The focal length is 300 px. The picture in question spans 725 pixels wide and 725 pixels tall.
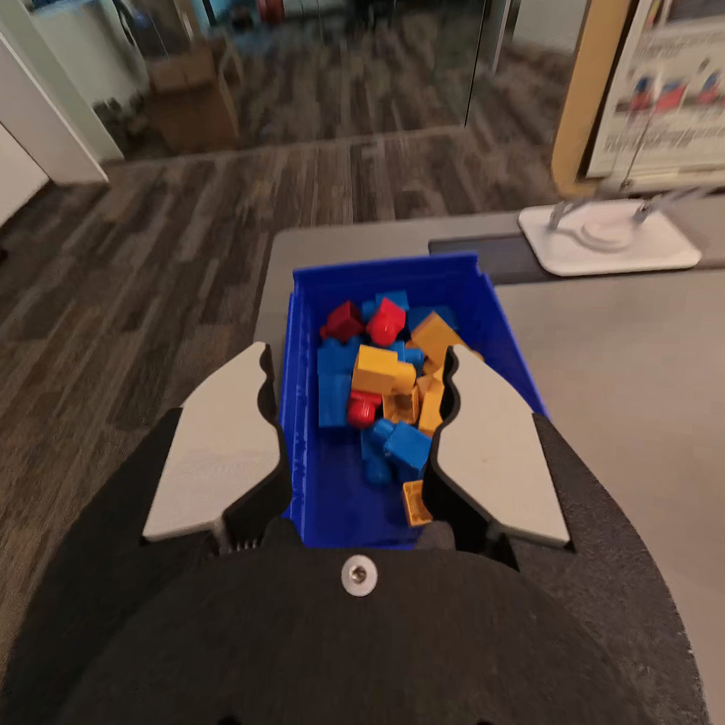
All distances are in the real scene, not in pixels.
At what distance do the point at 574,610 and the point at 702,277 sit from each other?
0.61 m

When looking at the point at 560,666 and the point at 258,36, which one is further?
the point at 258,36

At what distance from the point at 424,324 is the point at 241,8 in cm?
745.9

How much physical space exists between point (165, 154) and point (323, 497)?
3.32 m

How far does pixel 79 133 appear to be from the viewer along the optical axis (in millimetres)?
2356

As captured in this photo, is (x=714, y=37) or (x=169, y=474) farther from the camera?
(x=714, y=37)

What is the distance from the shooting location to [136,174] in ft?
7.80

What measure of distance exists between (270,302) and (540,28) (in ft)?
15.58

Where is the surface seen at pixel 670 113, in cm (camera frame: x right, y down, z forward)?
(31.0, -25.0, 30.6)

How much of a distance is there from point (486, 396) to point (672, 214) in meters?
0.69

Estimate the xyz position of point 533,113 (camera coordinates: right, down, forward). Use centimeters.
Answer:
(135.0, -196.1, 239.9)

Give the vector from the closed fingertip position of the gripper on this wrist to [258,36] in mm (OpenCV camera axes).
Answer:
(-1583, -4933, 4470)

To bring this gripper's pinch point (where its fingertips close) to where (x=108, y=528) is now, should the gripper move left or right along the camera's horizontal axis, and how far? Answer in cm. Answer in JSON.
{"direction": "left", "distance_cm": 4.8}

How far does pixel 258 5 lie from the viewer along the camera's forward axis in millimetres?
4689

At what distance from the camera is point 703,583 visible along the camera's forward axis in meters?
0.26

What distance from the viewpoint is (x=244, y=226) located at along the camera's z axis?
1.86m

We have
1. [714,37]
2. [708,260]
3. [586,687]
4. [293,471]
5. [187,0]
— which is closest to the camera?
[586,687]

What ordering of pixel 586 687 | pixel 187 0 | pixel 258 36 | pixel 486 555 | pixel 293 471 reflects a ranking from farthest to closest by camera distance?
1. pixel 258 36
2. pixel 187 0
3. pixel 293 471
4. pixel 486 555
5. pixel 586 687

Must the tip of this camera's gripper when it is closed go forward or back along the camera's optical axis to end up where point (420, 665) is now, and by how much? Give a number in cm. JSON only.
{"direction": "back", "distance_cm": 10.4}

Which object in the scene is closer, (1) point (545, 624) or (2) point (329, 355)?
(1) point (545, 624)

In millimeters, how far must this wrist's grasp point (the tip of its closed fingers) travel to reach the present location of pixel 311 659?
114

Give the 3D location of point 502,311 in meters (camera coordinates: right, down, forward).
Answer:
(0.136, -0.049, 0.296)

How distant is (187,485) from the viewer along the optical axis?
67mm

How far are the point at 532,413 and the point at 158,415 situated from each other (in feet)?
4.61

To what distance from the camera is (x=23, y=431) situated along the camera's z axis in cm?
120.4

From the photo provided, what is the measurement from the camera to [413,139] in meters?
2.33

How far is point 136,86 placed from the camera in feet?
10.70
